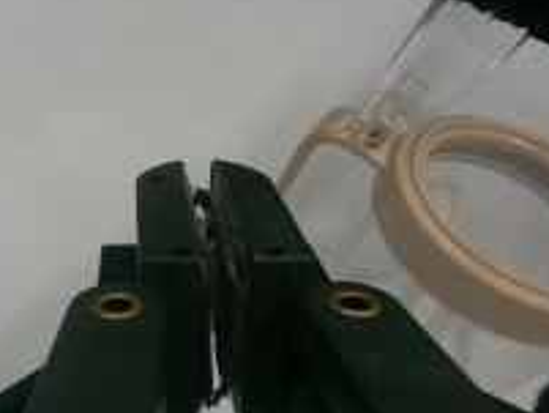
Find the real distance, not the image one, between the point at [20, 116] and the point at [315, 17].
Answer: 23.8 centimetres
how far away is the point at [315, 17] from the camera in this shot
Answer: 44.0 centimetres
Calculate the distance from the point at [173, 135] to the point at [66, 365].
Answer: 25.4 centimetres
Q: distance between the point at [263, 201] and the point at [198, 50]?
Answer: 28.8 centimetres
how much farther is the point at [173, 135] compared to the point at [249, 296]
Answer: 22.5 centimetres
